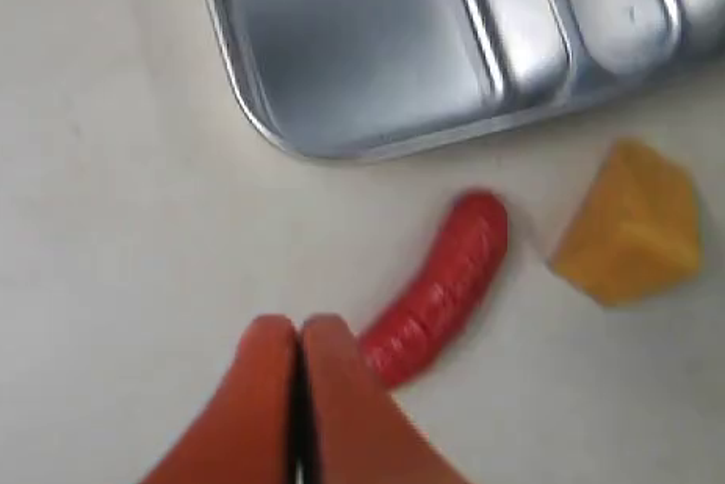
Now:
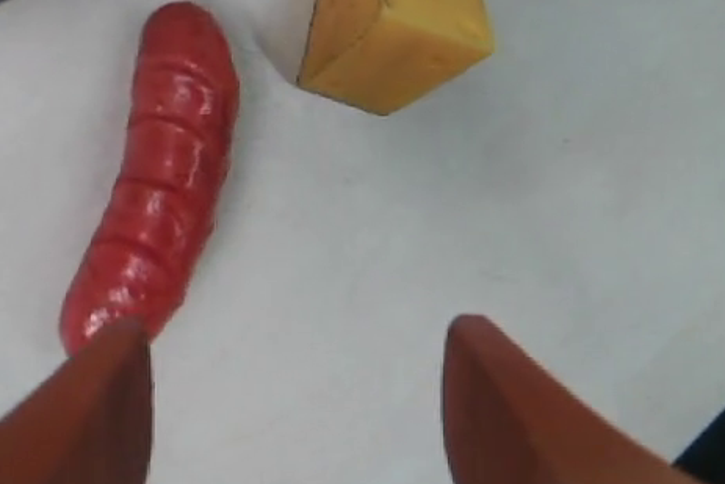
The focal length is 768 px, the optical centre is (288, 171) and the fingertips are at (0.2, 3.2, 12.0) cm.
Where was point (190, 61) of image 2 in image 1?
[484, 222]
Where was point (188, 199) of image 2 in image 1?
[456, 303]
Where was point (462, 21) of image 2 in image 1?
[679, 246]
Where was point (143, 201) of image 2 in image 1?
[428, 292]
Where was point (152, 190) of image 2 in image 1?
[438, 287]
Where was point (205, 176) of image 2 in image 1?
[471, 294]
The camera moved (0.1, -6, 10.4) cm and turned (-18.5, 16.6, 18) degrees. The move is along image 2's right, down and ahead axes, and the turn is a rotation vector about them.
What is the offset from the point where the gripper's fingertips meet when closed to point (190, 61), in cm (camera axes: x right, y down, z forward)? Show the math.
Match in image 1: (484, 222)
Lens distortion: small
With the camera's turn undone = (484, 222) rotated by (18.5, -16.6, -18) degrees = (229, -55)
Shift in y = -55 − 61 = -116 px
Pixels from centre = -55 − 171 = -226 px
Depth = (focal length × move down − pixels from centre × move ahead) / shift = (768 × (-6) − (-226) × 10.4) / (-116) = (-4608 − (-2350.4)) / (-116) = -2257.6 / (-116) = 19.5 cm
Right of the camera = (x − centre x) × depth / focal length = (190 − 288) × 19.5 / 768 = -2.5 cm
Down from the camera = (y − centre y) × depth / focal length = (61 − 171) × 19.5 / 768 = -2.8 cm
Offset = (right, down, depth) − fingertips = (-2.5, -2.8, 19.5) − (0.2, 3.2, 12.0) = (-2.7, -6.0, 7.5) cm
Between the fingers? no
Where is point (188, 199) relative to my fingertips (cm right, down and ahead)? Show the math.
Match in image 1: (456, 303)
Lens distortion: small
With the camera's turn undone = (456, 303) rotated by (18.5, -16.6, -18) degrees = (226, 32)
Shift in y = 32 − 199 = -167 px
Pixels from centre = 32 − 171 = -139 px
Depth = (focal length × move down − pixels from centre × move ahead) / shift = (768 × (-6) − (-139) × 10.4) / (-167) = (-4608 − (-1445.6)) / (-167) = -3162.4 / (-167) = 18.9 cm
Right of the camera = (x − centre x) × depth / focal length = (188 − 288) × 18.9 / 768 = -2.5 cm
Down from the camera = (y − centre y) × depth / focal length = (199 − 171) × 18.9 / 768 = 0.7 cm
Offset = (right, down, depth) − fingertips = (-2.5, 0.7, 18.9) − (0.2, 3.2, 12.0) = (-2.7, -2.5, 6.9) cm
Between the fingers? no
